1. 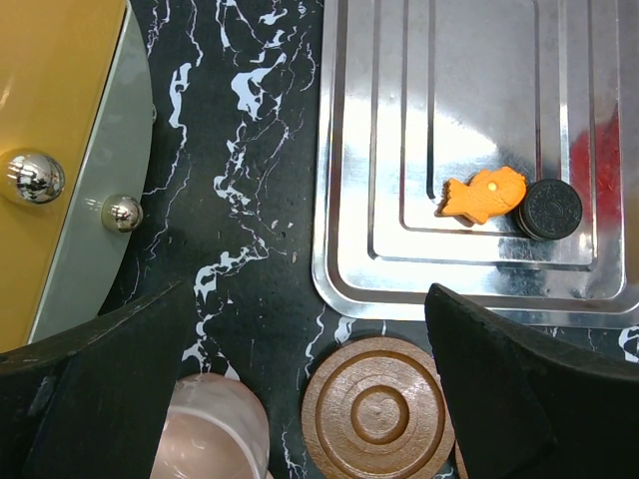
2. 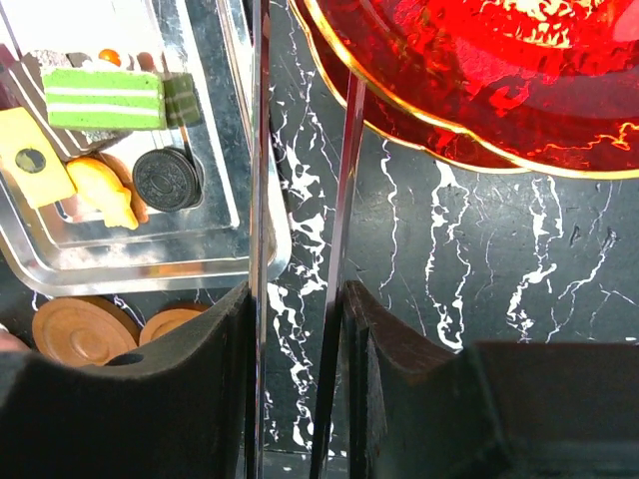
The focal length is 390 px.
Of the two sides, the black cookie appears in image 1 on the right.
